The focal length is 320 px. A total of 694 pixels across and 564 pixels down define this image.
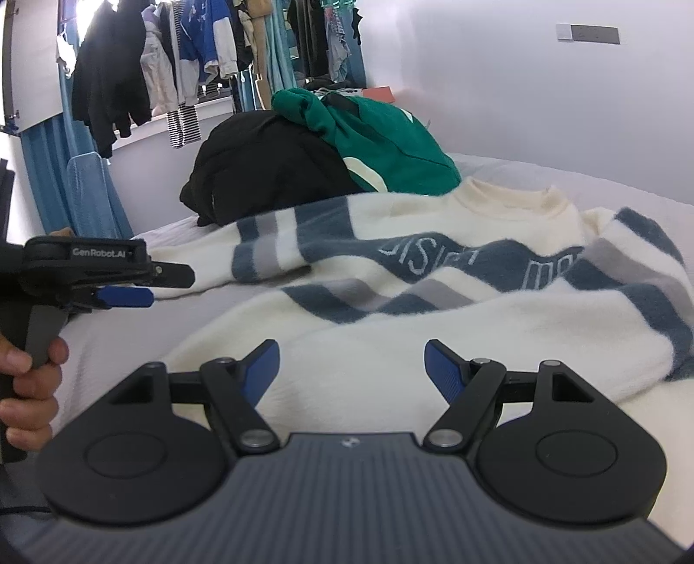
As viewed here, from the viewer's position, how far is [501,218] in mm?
436

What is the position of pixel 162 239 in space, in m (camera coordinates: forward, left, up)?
(0.644, 0.440, 0.066)

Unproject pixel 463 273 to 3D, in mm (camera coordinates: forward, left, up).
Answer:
(305, -107, -5)

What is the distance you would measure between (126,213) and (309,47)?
1.468m

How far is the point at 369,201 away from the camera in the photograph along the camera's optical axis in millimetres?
511

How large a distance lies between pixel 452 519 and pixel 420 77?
2.072m

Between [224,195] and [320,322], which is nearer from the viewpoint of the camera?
[320,322]

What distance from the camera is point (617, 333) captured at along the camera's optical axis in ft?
0.589

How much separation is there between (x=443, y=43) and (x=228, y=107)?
1417 millimetres

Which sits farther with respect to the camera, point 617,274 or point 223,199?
point 223,199

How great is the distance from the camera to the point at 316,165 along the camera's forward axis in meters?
0.530

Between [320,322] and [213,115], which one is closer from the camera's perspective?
[320,322]

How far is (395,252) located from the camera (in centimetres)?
35.1

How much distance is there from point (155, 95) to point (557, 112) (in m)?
1.944

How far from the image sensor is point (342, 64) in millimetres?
1510

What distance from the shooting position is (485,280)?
0.305 meters

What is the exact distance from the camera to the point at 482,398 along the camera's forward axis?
0.071m
